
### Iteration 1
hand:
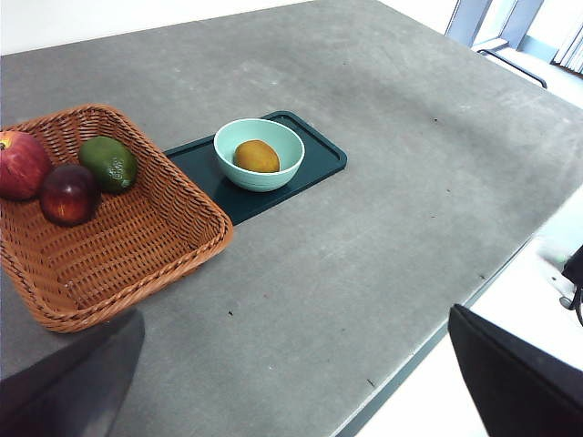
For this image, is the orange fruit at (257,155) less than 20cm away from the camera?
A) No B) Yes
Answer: A
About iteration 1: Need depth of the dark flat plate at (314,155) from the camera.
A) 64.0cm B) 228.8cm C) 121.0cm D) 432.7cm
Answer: A
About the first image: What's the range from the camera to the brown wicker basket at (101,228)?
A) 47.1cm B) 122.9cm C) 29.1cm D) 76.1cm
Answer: A

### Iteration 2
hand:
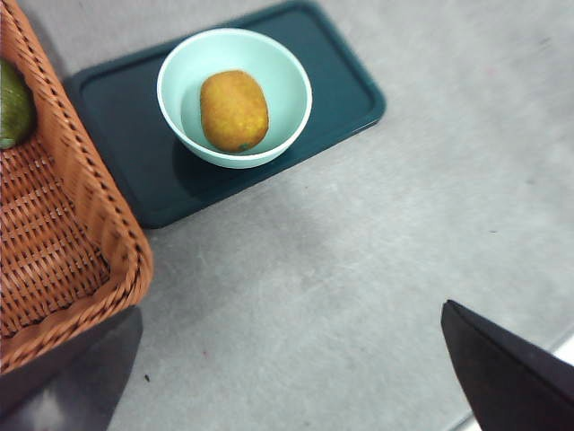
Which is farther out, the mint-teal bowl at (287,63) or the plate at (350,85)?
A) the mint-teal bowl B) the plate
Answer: B

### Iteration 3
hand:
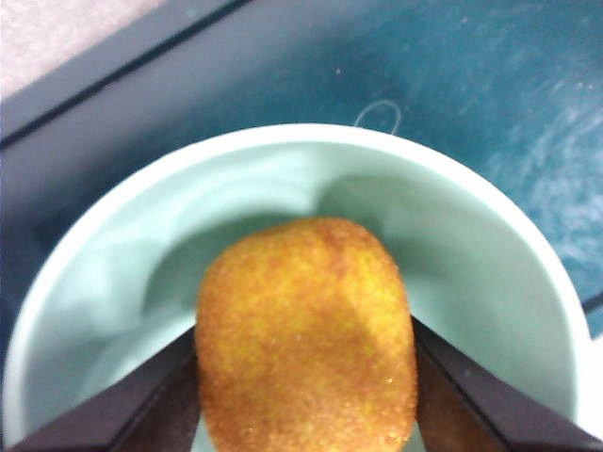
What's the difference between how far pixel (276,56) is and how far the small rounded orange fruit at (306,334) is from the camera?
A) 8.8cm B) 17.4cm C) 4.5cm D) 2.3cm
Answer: C
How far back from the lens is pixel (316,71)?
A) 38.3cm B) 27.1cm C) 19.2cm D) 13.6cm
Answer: D
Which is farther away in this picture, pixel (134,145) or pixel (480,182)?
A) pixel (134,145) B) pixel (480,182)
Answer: A
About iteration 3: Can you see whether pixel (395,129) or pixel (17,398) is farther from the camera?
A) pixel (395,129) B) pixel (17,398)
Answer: A
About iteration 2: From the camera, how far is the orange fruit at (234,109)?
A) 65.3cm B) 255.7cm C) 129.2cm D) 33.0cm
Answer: D
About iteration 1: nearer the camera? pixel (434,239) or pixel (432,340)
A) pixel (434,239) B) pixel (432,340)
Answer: B
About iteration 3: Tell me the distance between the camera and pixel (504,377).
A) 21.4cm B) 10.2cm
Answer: B
